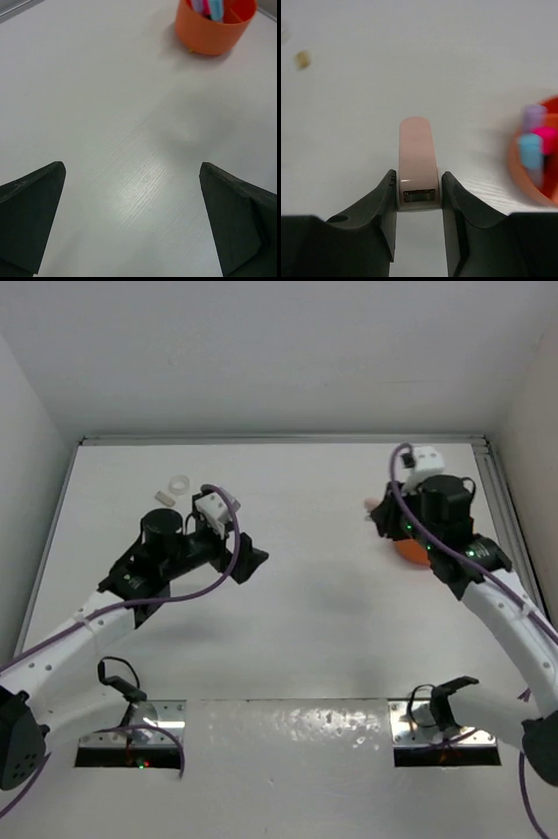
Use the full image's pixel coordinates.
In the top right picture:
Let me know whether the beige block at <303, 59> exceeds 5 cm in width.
no
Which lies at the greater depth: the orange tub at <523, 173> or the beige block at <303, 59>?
the beige block
